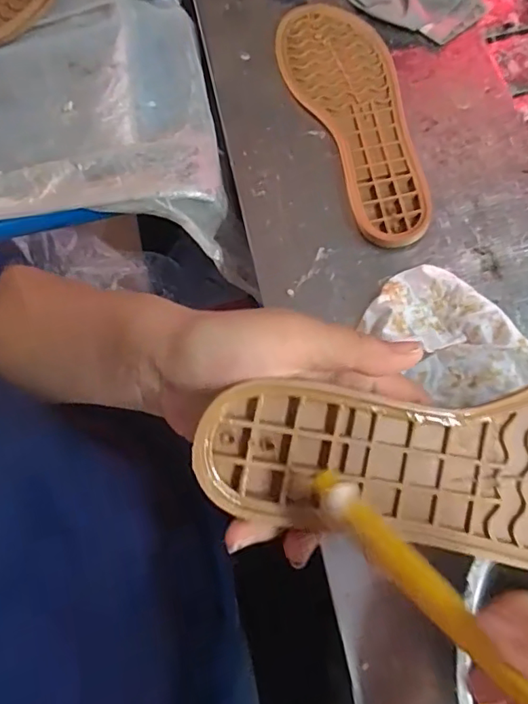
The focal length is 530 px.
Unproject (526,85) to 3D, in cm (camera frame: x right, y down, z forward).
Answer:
(23.5, -23.9, 42.6)

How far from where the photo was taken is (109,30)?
1.561ft

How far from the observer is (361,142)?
0.397 metres

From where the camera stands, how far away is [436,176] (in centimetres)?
38.7

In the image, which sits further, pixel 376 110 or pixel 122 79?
pixel 122 79

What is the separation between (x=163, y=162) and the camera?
0.416m

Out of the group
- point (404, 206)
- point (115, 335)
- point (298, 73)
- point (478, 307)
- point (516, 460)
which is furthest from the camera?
point (298, 73)

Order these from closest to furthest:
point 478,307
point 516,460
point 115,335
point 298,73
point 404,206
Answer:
point 516,460
point 115,335
point 478,307
point 404,206
point 298,73

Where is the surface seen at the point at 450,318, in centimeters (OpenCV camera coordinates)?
(13.2, -2.5, 35.2)

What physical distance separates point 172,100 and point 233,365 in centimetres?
32.5

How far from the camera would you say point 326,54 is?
0.424 m

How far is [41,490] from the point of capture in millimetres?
272

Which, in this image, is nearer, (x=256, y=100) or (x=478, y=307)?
(x=478, y=307)

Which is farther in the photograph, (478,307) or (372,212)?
(372,212)

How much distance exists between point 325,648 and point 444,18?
0.537m

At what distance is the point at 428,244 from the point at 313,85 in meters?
0.170

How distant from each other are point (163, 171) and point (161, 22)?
6.69 inches

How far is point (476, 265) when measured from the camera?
0.367 m

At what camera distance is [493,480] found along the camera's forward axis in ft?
0.730

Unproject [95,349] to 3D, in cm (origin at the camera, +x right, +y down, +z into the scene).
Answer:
(-7.8, -0.3, 26.5)

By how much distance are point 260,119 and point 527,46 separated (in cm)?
26.0

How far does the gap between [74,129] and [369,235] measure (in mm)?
269

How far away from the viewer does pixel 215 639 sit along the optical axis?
1.302 feet
